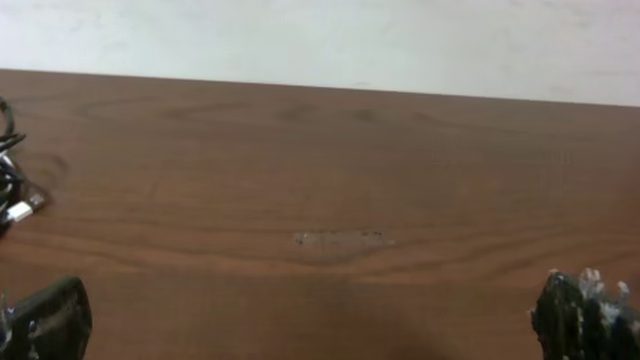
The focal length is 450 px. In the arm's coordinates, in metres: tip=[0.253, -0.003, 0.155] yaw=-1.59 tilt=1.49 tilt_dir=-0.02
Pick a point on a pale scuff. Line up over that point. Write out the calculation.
Pale scuff: at (341, 240)
Going straight down, the gripper lands: below the image
Error right in the image ≈ 0.035 m
Error up in the image ≈ 0.221 m
Image right, in the arm's axes = (cos(yaw), sin(yaw)) = (cos(-1.59), sin(-1.59)) = (-0.019, -1.000)
Image up, in the arm's axes = (-sin(yaw), cos(yaw)) = (1.000, -0.019)
Move = error right · image right + error up · image up = 0.035 · (-0.019, -1.000) + 0.221 · (1.000, -0.019) = (0.220, -0.039) m
Goal = tip + move = (0.253, -0.003) + (0.220, -0.039) = (0.473, -0.042) m
Distance to move = √(0.220² + (-0.039)²) = 0.223 m
Lined up before moving (within 0.02 m)? 0.223 ≥ 0.02, so no
